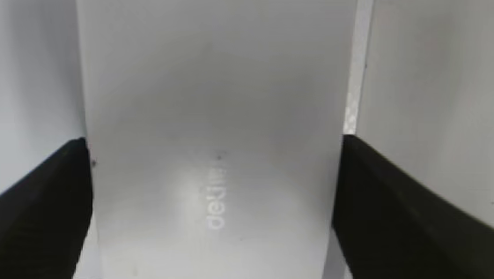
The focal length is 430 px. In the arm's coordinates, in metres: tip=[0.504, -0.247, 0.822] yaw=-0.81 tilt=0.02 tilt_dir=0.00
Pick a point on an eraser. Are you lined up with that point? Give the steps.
Eraser: at (212, 84)
Spot straight below the gripper: (210, 167)
Error right in the image ≈ 0.000 m
Error up in the image ≈ 0.029 m
Image right, in the arm's axes = (cos(yaw), sin(yaw)) = (cos(-0.81), sin(-0.81)) = (0.689, -0.724)
Image up, in the arm's axes = (-sin(yaw), cos(yaw)) = (0.724, 0.689)
Move = error right * image right + error up * image up = 0.000 * (0.689, -0.724) + 0.029 * (0.724, 0.689) = (0.021, 0.020) m
Target = tip + move = (0.504, -0.247) + (0.021, 0.020) = (0.525, -0.227) m
Distance to move = sqrt(0.021^2 + 0.020^2) = 0.029 m
Lined up (within 0.02 m)? 0.029 >= 0.02, so no
